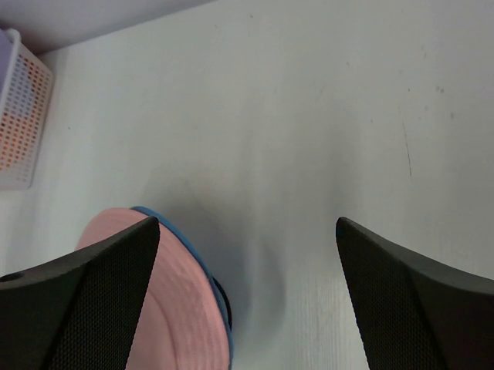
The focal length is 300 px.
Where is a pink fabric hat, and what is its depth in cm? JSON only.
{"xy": [181, 333], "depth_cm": 25.6}
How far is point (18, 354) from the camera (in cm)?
6.4
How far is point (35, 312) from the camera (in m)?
0.06
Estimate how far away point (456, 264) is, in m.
0.32
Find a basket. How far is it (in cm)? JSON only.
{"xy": [28, 84], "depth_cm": 61.5}
